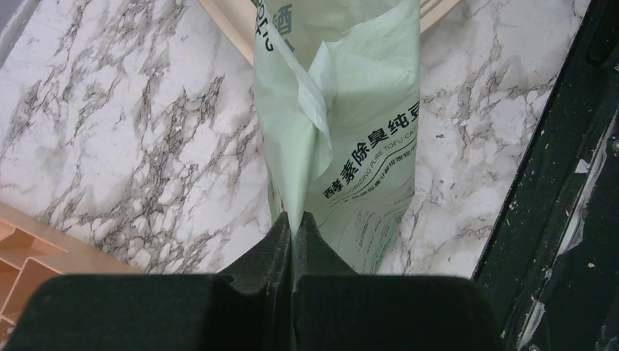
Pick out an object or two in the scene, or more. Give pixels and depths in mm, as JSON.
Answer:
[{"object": "black rail", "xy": [563, 219], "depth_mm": 342}]

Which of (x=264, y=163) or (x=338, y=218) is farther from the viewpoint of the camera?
(x=264, y=163)

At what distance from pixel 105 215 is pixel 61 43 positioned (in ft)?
0.879

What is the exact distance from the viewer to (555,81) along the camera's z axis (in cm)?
36.4

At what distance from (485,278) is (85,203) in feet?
1.651

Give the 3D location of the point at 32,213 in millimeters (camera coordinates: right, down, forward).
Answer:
(-379, 46, 423)

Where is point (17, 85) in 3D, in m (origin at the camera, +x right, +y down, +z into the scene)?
(-0.429, -0.136, 0.456)

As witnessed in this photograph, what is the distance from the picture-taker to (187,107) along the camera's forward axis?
1.368ft

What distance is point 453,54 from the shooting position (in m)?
0.384

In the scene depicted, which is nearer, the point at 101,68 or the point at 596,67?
the point at 596,67

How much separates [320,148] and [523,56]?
14.51 inches

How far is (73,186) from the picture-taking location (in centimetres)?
42.1

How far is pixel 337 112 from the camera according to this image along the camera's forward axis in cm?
14.6

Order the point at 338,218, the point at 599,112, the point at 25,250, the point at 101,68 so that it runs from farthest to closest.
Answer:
the point at 101,68
the point at 25,250
the point at 599,112
the point at 338,218

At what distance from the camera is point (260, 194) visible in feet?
1.273

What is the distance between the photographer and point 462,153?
366 mm

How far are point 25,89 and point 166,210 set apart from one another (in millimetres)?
290

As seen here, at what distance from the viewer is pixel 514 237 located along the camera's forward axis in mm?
347
